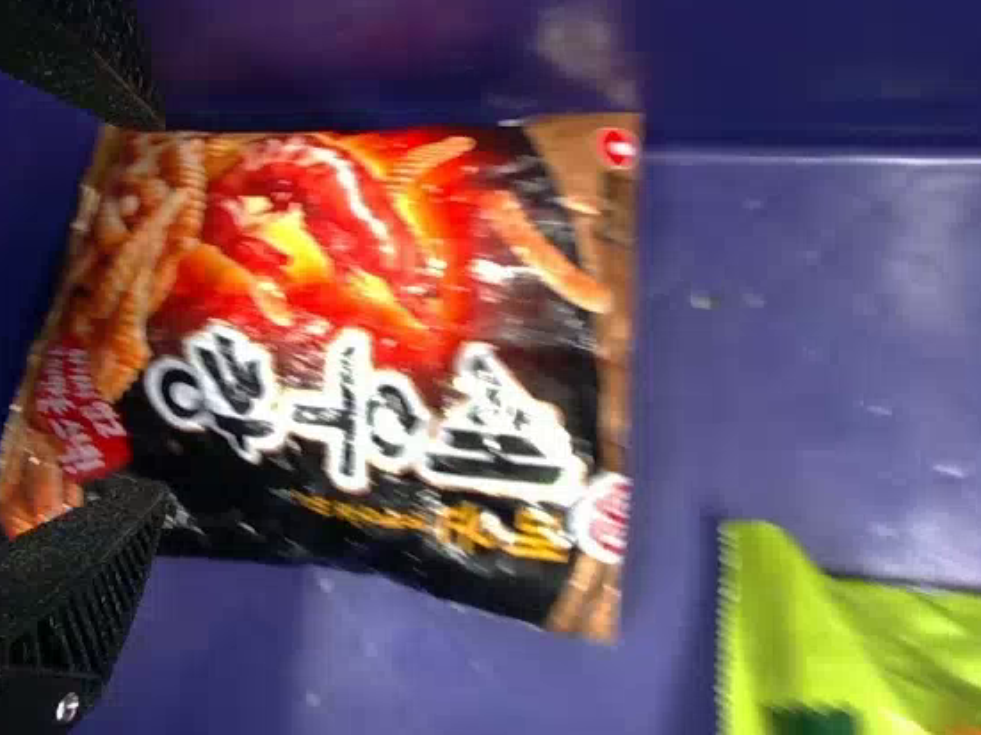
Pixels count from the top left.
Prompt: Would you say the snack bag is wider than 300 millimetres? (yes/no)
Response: no

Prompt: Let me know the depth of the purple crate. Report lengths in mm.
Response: 227

